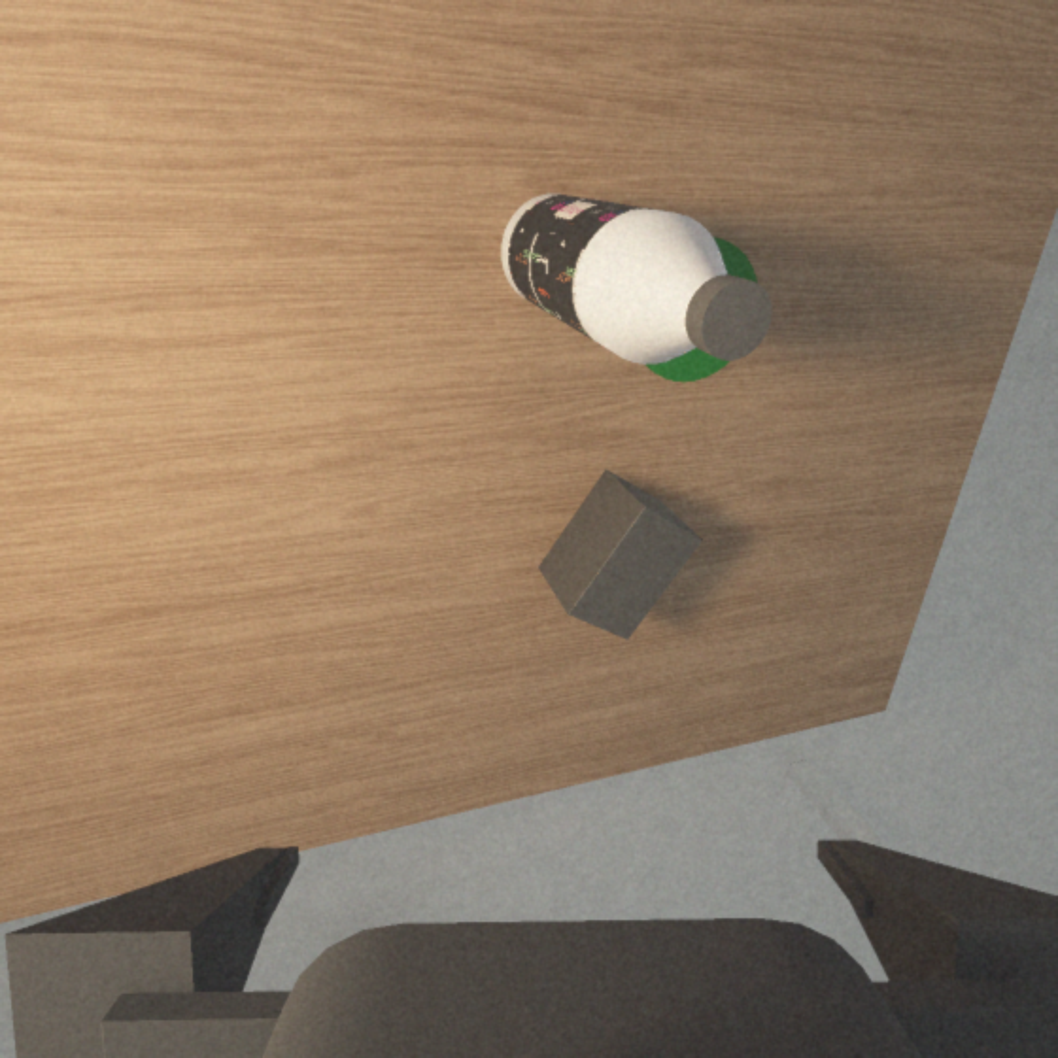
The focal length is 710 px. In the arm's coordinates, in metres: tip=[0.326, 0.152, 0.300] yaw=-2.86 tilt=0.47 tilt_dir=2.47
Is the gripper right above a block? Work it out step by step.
Block: at (616, 556)
Going straight down, the gripper lands at: (367, 378)
Gap right in the image ≈ 0.150 m
Gap up in the image ≈ -0.119 m
Image right, in the arm's axes = (cos(yaw), sin(yaw)) = (cos(-2.86), sin(-2.86)) = (-0.961, -0.278)
Image up, in the arm's axes = (-sin(yaw), cos(yaw)) = (0.278, -0.961)
Move = gap right × image right + gap up × image up = 0.150 × (-0.961, -0.278) + (-0.119) × (0.278, -0.961) = (-0.177, 0.073) m
New position = tip + move = (0.326, 0.152) + (-0.177, 0.073) = (0.149, 0.225) m
Length of the move = √((-0.177)² + 0.073²) = 0.191 m
Lined up (within 0.02 m)? 0.191 ≥ 0.02, so no
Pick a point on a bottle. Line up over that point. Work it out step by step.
Bottle: at (631, 278)
Going straight down, the gripper lands at: (367, 378)
Gap right in the image ≈ 0.099 m
Gap up in the image ≈ 0.081 m
Image right, in the arm's axes = (cos(yaw), sin(yaw)) = (cos(-2.86), sin(-2.86)) = (-0.961, -0.278)
Image up, in the arm's axes = (-sin(yaw), cos(yaw)) = (0.278, -0.961)
Move = gap right × image right + gap up × image up = 0.099 × (-0.961, -0.278) + 0.081 × (0.278, -0.961) = (-0.073, -0.105) m
New position = tip + move = (0.326, 0.152) + (-0.073, -0.105) = (0.253, 0.047) m
Length of the move = √((-0.073)² + (-0.105)²) = 0.128 m
Lined up before moving (within 0.02 m)? 0.128 ≥ 0.02, so no
